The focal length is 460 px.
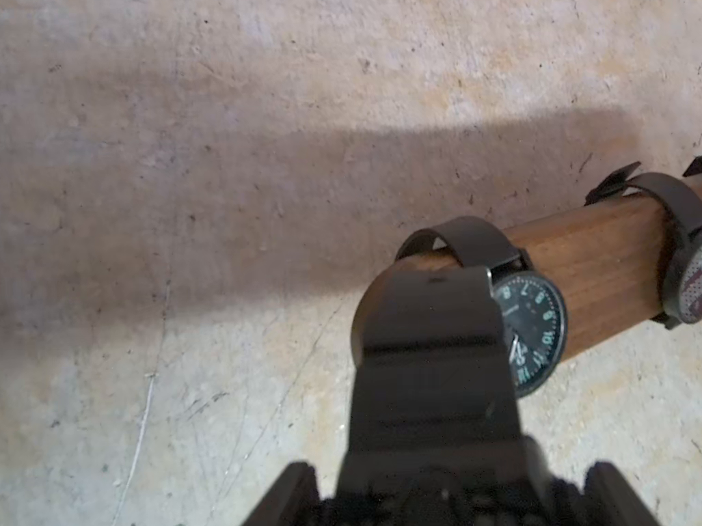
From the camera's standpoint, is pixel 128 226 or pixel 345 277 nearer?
pixel 128 226

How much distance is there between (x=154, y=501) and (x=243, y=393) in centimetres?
4.4

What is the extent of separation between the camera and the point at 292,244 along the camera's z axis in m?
0.217

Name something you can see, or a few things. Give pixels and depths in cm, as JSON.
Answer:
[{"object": "black chunky watch", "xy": [439, 461], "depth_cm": 7.3}]

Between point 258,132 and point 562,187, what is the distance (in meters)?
0.177

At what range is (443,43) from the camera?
250mm

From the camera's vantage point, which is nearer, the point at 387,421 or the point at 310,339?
the point at 387,421

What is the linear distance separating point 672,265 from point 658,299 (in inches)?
0.58

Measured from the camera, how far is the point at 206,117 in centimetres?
21.3

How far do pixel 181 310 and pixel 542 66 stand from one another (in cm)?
23.9

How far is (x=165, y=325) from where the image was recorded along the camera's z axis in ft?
0.661

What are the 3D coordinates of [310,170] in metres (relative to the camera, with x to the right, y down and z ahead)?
(-0.017, -0.041, 0.223)

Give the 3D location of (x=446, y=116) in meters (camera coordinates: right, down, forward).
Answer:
(0.054, -0.076, 0.246)

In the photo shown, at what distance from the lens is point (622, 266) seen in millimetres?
164

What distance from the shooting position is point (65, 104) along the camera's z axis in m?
0.200

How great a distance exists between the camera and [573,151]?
26.9cm

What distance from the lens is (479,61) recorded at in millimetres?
256

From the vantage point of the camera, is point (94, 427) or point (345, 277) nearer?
point (94, 427)
